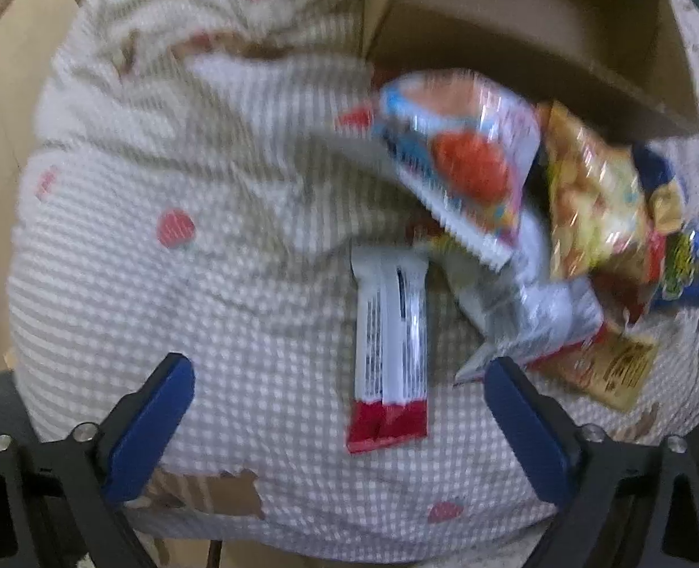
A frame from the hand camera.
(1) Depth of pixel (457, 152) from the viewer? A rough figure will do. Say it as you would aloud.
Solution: fifteen centimetres
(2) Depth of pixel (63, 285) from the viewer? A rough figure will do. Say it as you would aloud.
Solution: sixteen centimetres
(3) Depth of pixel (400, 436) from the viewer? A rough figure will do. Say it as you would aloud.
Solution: nineteen centimetres
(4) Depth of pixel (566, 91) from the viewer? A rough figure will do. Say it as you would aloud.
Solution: twenty centimetres
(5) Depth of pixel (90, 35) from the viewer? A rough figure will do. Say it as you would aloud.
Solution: twenty-two centimetres
